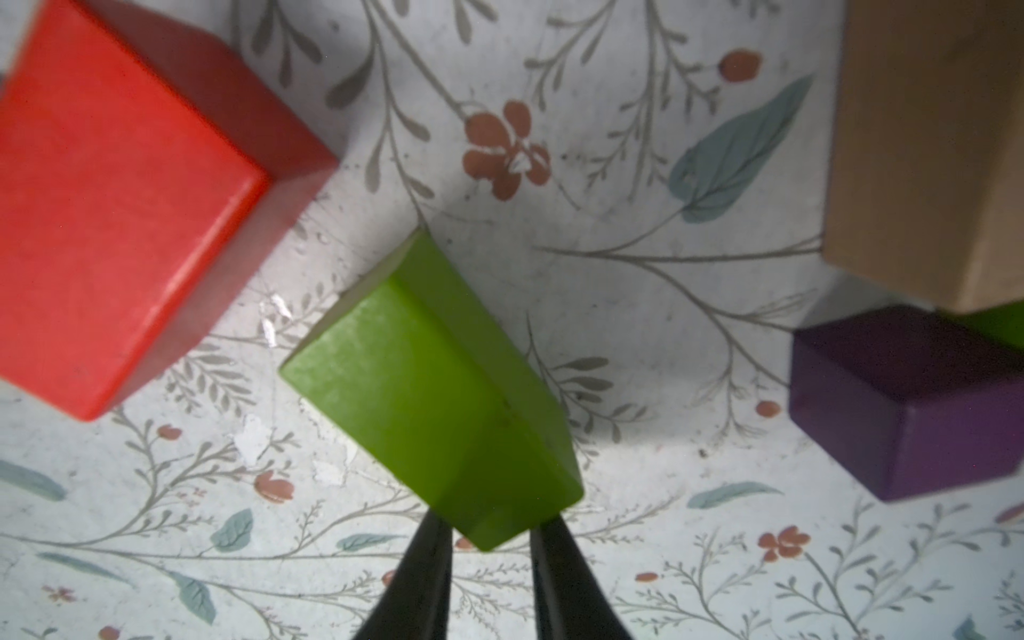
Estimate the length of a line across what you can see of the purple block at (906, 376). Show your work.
Real size: about 4.4 cm
Edges: (906, 306), (906, 496)
Apparent size = 496 - 306 = 190 px
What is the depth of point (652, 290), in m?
0.091
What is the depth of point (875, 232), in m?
0.074
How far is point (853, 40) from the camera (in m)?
0.070
